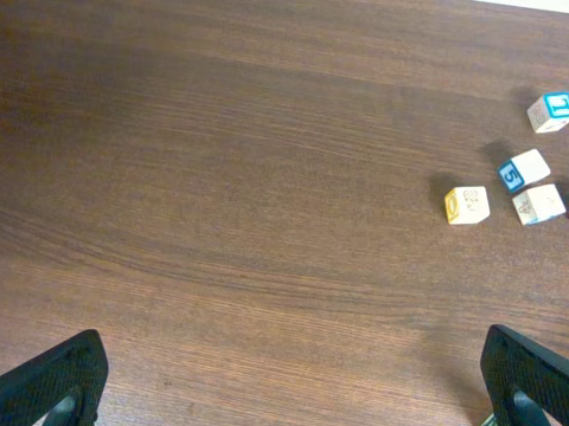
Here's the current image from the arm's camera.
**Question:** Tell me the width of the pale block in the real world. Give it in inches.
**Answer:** 1.6

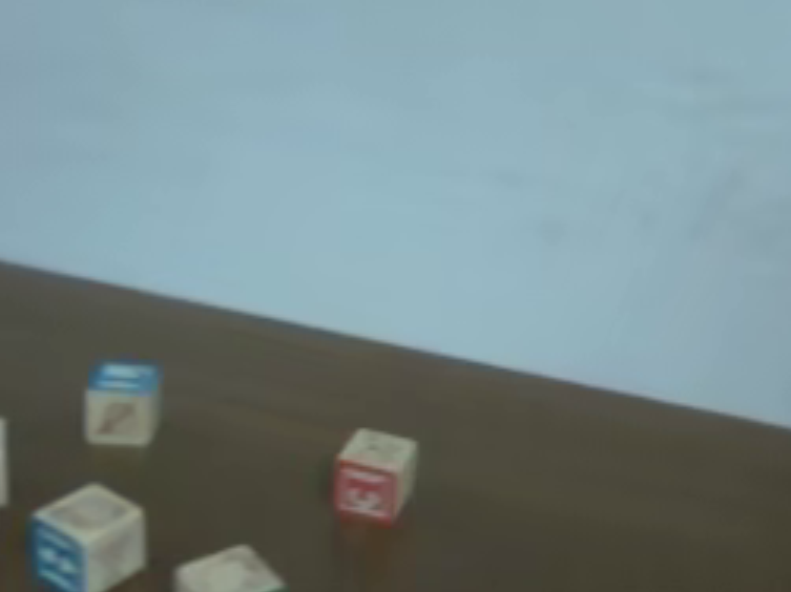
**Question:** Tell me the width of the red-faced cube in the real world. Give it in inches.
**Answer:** 1.5

